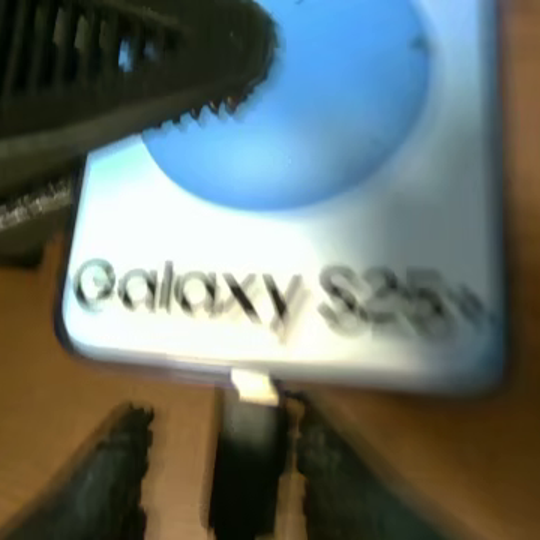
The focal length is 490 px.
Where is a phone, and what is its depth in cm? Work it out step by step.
Pixel: (285, 249)
Edge pixels: (78, 197), (501, 197)
Size in pixels = 501 − 78 = 423 px
Actual size ≈ 6.9 cm
Depth = focal length × actual size / size in pixels = 490 × 6.9 / 423 = 8.0 cm
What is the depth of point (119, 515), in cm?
6.3
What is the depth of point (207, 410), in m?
0.266
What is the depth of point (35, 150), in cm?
8.4
